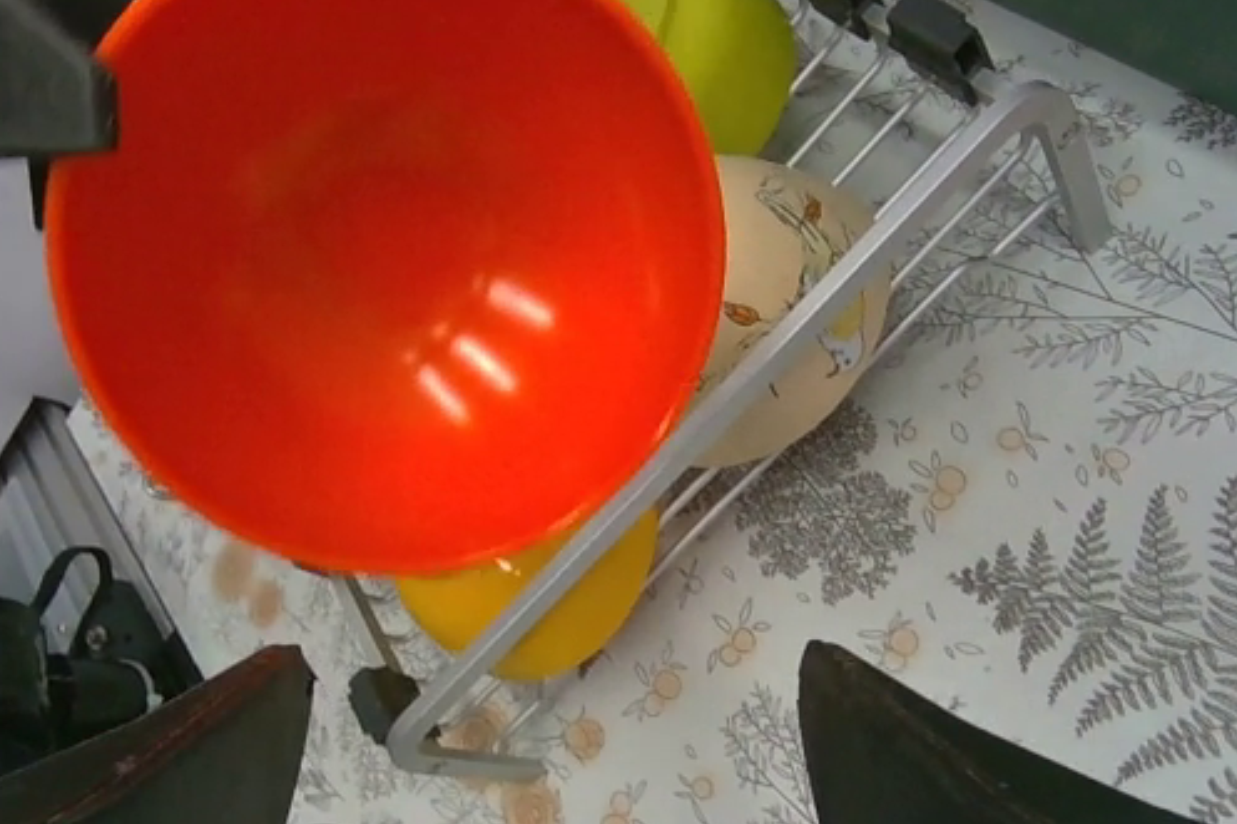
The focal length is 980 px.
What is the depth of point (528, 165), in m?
0.185
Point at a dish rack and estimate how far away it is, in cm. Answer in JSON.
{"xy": [984, 155], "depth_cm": 27.2}
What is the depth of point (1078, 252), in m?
0.339
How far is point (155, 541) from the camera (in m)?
0.621
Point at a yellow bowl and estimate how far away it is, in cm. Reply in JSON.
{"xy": [451, 606], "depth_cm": 34.2}
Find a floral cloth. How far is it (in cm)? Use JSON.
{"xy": [1071, 516], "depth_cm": 32.1}
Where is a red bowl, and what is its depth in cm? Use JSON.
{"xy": [392, 257], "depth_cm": 19.6}
